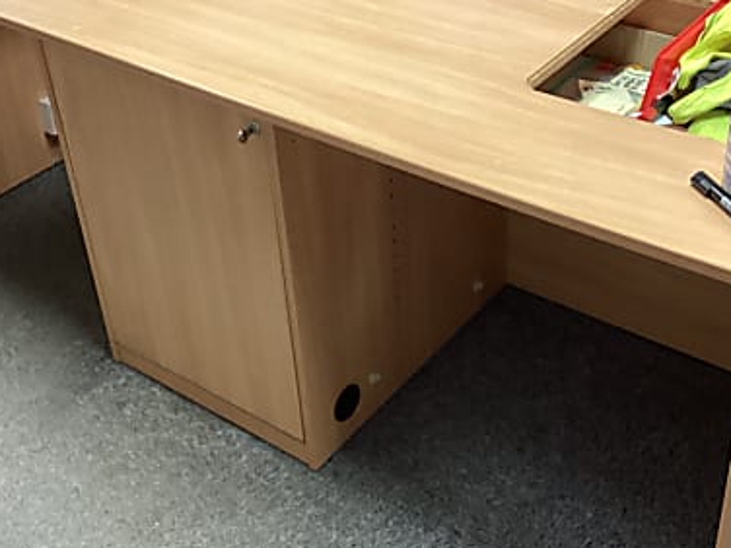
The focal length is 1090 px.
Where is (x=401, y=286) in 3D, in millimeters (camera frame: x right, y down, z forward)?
(66, 23, 2018)

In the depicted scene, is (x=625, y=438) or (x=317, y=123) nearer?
(x=317, y=123)

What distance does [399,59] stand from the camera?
5.15 ft

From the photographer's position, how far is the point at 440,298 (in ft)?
7.09

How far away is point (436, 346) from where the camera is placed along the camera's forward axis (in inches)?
87.7

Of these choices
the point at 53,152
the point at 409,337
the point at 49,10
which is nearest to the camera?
the point at 49,10

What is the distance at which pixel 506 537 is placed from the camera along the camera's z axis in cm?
185

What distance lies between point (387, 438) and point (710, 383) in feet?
2.09

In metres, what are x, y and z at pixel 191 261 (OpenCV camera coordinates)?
(-0.31, -0.02, 1.93)

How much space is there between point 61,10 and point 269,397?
29.8 inches

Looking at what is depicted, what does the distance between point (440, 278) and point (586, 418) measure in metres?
0.38

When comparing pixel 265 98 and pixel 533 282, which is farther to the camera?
pixel 533 282

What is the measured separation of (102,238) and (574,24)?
980mm

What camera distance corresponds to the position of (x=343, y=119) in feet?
4.72

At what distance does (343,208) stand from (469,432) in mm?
534

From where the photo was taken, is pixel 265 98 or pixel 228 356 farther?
pixel 228 356

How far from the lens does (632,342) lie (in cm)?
223

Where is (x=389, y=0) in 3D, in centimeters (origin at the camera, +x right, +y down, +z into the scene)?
(4, -44, 173)

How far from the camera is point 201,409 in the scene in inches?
84.4

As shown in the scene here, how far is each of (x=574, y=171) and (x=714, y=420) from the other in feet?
3.00

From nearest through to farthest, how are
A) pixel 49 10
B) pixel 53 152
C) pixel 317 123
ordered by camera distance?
pixel 317 123, pixel 49 10, pixel 53 152

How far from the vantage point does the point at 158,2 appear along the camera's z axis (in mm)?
1779

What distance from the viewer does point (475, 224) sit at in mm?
2180
